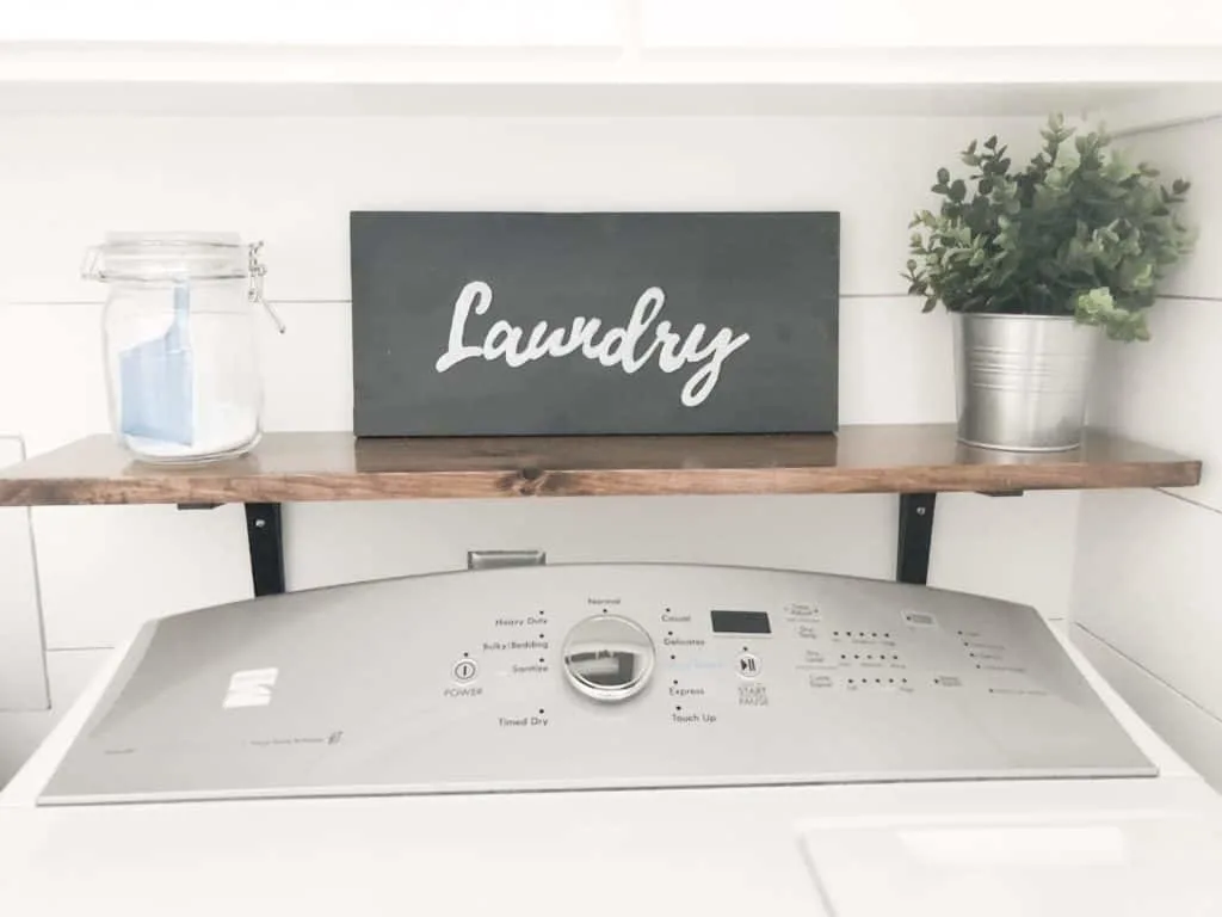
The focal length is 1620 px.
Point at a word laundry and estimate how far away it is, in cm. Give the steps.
Pixel: (596, 344)
Edge pixels: (451, 326), (750, 339)
Size in the image = √((750 − 451)² + (339 − 326)²) = 299 px
Actual size ≈ 24.7 cm
Depth = focal length × actual size / size in the image = 1620 × 24.7 / 299 = 133.8 cm
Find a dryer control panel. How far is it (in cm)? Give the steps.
Pixel: (591, 684)
Edge pixels: (94, 711), (1086, 684)
Size in the image = √((1086 − 94)² + (711 − 684)²) = 992 px
Actual size ≈ 69.0 cm
Depth = focal length × actual size / size in the image = 1620 × 69.0 / 992 = 112.7 cm
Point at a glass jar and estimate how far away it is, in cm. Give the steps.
Pixel: (180, 343)
Edge pixels: (167, 235), (195, 460)
Size in the image = √((195 − 167)² + (460 − 235)²) = 227 px
Actual size ≈ 17.3 cm
Depth = focal length × actual size / size in the image = 1620 × 17.3 / 227 = 123.5 cm
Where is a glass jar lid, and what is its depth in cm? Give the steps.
Pixel: (170, 257)
Edge pixels: (86, 258), (255, 256)
Size in the image = √((255 − 86)² + (258 − 256)²) = 169 px
Actual size ≈ 13.0 cm
Depth = focal length × actual size / size in the image = 1620 × 13.0 / 169 = 124.6 cm
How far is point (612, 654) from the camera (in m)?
1.13
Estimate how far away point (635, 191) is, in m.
1.35
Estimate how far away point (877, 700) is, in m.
1.12
